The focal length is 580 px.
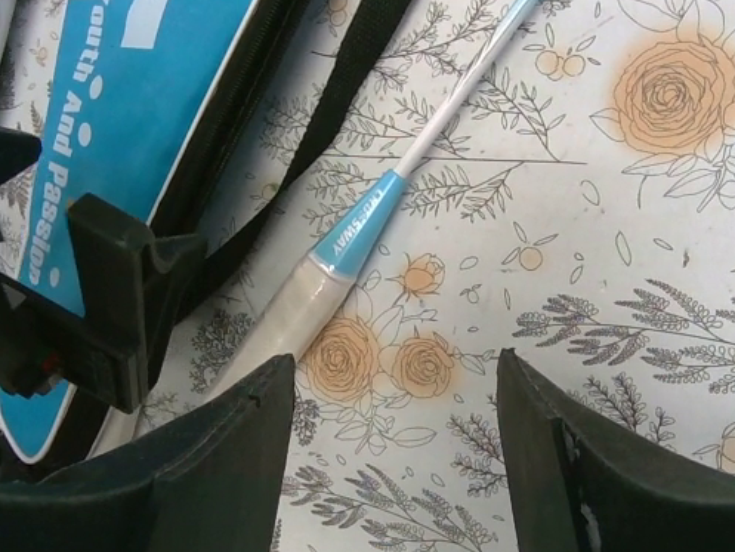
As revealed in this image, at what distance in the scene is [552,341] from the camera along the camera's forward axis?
223mm

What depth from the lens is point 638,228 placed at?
0.686 feet

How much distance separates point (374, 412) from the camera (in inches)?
10.18

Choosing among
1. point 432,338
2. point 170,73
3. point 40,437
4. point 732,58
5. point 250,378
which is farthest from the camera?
point 40,437

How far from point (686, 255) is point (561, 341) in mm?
55

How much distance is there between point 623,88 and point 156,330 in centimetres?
20.0

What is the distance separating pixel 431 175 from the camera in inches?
9.77

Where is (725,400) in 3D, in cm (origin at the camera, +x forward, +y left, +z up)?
(19.4, -12.5, -4.3)

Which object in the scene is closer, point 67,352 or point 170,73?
point 67,352

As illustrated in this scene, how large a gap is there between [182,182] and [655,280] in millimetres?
202

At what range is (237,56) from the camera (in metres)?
0.256

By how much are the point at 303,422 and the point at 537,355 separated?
116 mm

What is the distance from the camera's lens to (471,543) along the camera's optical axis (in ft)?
0.775

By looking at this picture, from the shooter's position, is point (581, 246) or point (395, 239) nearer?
point (581, 246)

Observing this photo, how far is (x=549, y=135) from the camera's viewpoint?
0.225 m

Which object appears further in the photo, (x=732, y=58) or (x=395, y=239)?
(x=395, y=239)

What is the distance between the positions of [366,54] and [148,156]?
110 mm

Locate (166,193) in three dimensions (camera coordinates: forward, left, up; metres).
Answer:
(0.269, 0.091, 0.037)

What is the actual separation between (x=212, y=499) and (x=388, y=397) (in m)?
0.174

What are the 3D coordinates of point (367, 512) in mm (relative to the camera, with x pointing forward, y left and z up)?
(259, 0, -107)

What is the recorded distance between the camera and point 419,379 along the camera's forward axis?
0.816 feet

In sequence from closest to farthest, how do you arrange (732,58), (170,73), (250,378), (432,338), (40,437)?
1. (250,378)
2. (732,58)
3. (432,338)
4. (170,73)
5. (40,437)

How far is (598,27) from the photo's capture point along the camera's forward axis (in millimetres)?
217
